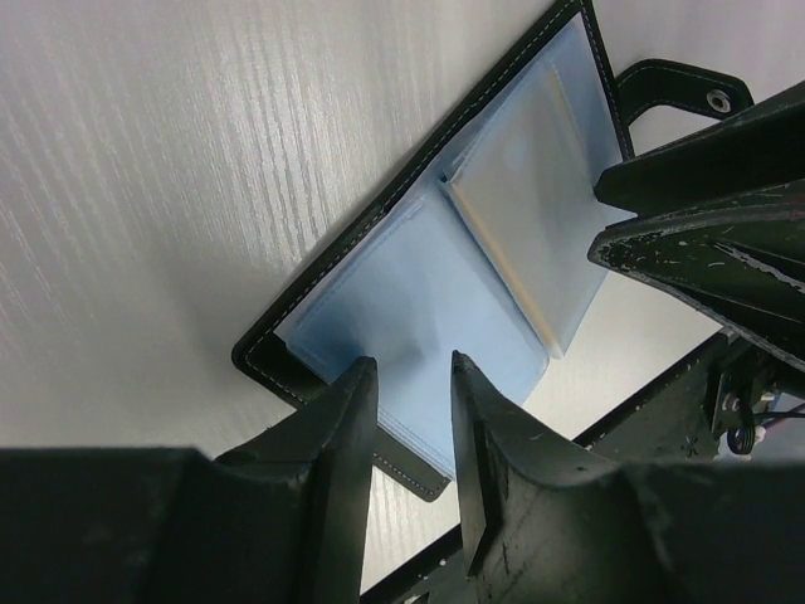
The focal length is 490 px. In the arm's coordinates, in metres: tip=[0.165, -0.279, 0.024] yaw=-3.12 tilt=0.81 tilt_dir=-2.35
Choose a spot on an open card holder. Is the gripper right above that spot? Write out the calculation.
Open card holder: pixel (377, 283)
Going straight down, the gripper lands at: (399, 358)
Gap right in the image ≈ -0.006 m
Gap up in the image ≈ 0.025 m
Image right, in the arm's axes = (cos(yaw), sin(yaw)) = (cos(-3.12), sin(-3.12)) = (-1.000, -0.022)
Image up, in the arm's axes = (-sin(yaw), cos(yaw)) = (0.022, -1.000)
Move = gap right × image right + gap up × image up = -0.006 × (-1.000, -0.022) + 0.025 × (0.022, -1.000) = (0.007, -0.025) m
New position = tip + move = (0.165, -0.279) + (0.007, -0.025) = (0.172, -0.304) m
Distance to move = √(0.007² + (-0.025)²) = 0.026 m
Lined up (within 0.02 m)? 0.026 ≥ 0.02, so no
